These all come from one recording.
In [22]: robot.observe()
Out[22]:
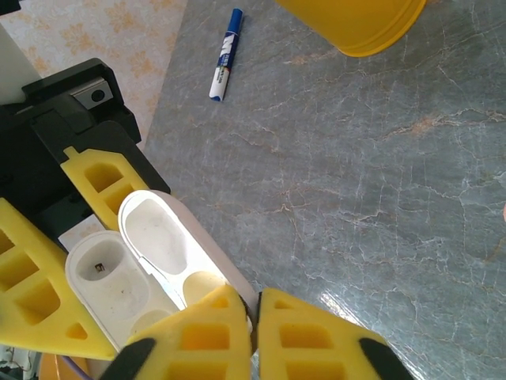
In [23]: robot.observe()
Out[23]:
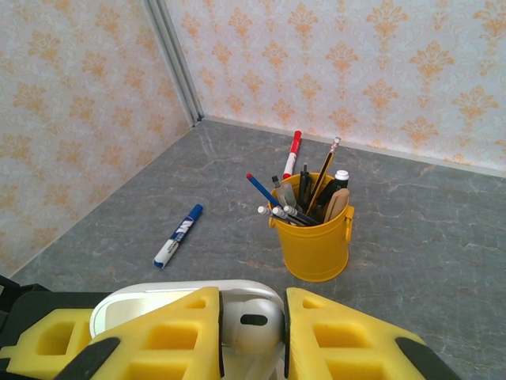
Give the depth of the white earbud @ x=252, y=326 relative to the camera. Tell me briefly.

Approximately 84 mm.

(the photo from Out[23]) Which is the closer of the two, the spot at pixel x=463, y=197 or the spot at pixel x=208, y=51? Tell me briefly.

Going with the spot at pixel x=463, y=197.

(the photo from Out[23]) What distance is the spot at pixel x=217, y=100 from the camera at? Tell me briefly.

Roughly 812 mm.

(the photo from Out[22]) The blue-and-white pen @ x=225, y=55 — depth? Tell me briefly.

That's 431 mm.

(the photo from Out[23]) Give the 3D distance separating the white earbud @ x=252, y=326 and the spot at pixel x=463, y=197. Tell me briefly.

Looks like 497 mm.

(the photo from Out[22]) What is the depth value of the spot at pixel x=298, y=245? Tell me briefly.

It's 305 mm away.

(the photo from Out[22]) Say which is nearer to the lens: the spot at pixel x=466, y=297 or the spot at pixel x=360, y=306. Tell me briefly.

The spot at pixel x=466, y=297 is closest.

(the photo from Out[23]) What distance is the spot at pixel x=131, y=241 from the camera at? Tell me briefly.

Maybe 543 mm.

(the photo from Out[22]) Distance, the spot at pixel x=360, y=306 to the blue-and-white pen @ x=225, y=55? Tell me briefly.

Looks like 359 mm.

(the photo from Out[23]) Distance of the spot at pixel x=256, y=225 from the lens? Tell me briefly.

511 mm, roughly.

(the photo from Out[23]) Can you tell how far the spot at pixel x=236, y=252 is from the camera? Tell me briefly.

I'd estimate 479 mm.

